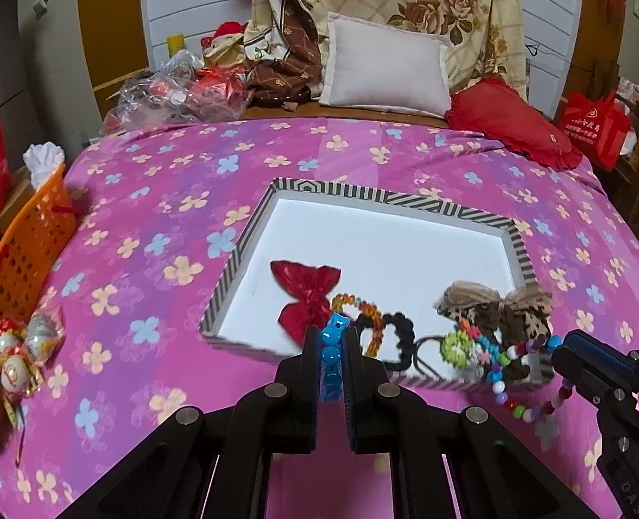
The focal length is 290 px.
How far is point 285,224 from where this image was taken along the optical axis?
355mm

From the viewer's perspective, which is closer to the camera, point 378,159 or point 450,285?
point 450,285

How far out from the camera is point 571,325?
0.827 feet

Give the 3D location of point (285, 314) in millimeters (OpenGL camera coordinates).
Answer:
(-28, -45, -231)

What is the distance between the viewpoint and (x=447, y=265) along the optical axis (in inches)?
12.32

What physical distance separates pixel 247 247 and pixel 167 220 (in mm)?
162

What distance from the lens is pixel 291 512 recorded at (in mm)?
154

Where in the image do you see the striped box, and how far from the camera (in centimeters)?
[374,197], 35.5 centimeters

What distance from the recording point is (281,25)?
24.78 inches

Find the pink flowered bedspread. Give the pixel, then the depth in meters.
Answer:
[156,188], 0.425 meters

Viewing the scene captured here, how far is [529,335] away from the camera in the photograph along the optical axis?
213 mm

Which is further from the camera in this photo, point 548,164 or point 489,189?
point 548,164

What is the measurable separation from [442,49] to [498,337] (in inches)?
38.90

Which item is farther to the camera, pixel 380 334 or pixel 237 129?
pixel 237 129

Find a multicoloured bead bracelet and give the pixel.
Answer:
[532, 392]

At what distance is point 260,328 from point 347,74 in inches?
30.67

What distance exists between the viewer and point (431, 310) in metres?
0.275

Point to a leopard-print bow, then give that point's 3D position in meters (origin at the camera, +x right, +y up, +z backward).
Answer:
(495,309), at (0.175, -0.048, -0.243)

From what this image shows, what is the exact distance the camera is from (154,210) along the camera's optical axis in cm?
38.7

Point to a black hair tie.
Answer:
(400, 332)

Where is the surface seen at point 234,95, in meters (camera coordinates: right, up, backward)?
(-0.242, 0.466, -0.688)

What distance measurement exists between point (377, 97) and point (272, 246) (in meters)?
0.644

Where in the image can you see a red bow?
[307,290]
